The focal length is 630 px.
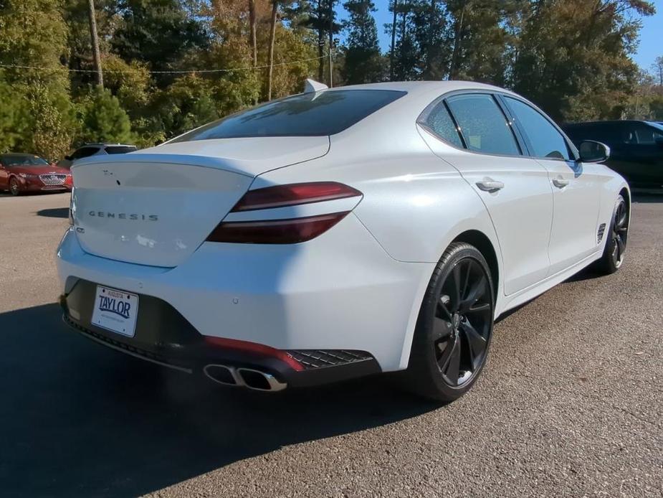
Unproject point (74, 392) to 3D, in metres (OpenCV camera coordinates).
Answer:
(-1.38, 0.76, 3.38)

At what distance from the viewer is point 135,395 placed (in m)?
3.34

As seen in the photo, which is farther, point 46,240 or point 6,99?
point 6,99

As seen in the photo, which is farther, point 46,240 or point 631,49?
point 631,49

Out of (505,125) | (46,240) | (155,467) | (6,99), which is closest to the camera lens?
(155,467)

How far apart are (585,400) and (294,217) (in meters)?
1.86

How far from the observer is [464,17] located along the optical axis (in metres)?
52.9

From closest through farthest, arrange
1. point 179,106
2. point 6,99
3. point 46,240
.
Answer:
point 46,240, point 6,99, point 179,106

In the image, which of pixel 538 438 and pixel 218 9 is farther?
pixel 218 9

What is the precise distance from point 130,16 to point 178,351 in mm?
46408

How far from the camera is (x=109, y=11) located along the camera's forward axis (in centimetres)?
4372

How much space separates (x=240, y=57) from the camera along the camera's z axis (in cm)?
4278

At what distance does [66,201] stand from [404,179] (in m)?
14.8

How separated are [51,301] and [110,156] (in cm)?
252

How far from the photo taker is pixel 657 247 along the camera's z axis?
736 centimetres

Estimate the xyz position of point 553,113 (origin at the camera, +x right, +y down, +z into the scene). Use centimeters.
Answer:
(1555, -946, 4422)

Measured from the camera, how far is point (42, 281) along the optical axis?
580cm

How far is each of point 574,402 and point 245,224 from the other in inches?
75.6

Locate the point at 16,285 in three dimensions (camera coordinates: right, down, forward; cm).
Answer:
(-283, 32, 567)

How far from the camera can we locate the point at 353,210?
256 centimetres

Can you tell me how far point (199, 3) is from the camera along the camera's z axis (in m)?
45.1

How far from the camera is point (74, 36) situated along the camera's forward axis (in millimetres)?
40438

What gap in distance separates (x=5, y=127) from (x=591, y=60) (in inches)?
1381
